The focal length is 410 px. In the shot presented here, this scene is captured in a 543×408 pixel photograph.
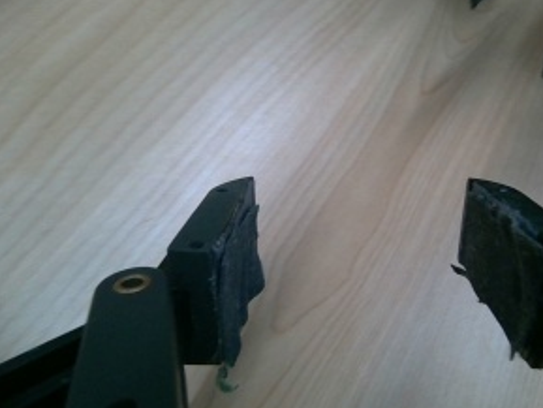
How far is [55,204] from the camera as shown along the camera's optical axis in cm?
14.4

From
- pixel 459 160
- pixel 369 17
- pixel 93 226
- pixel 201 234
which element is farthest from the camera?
pixel 369 17

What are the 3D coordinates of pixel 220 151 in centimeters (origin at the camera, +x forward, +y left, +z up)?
(15.9, 1.9, 2.0)

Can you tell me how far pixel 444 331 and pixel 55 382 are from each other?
0.410 feet

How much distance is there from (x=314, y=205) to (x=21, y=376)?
0.353ft

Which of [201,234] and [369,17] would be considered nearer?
[201,234]

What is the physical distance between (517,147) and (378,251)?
0.305 ft

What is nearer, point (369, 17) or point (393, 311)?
point (393, 311)

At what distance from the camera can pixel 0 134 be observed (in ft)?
0.493

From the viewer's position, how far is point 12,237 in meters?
0.138

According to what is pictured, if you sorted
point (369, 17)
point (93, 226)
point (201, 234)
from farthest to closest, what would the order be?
point (369, 17) → point (93, 226) → point (201, 234)

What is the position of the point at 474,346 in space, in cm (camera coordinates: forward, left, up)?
(14.4, -7.5, -5.3)

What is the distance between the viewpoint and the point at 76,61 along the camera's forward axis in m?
0.165

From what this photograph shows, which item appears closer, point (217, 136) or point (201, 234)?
point (201, 234)

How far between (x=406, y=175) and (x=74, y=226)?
12.5cm

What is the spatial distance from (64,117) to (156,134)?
32 millimetres

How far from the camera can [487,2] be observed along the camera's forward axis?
0.218 metres

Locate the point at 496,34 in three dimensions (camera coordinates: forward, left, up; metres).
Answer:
(0.209, -0.123, 0.093)

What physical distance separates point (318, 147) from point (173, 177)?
0.189 feet

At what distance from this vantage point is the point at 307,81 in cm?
17.8

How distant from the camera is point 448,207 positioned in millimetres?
164

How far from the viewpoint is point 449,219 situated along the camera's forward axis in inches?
6.39

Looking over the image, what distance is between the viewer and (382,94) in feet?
0.594
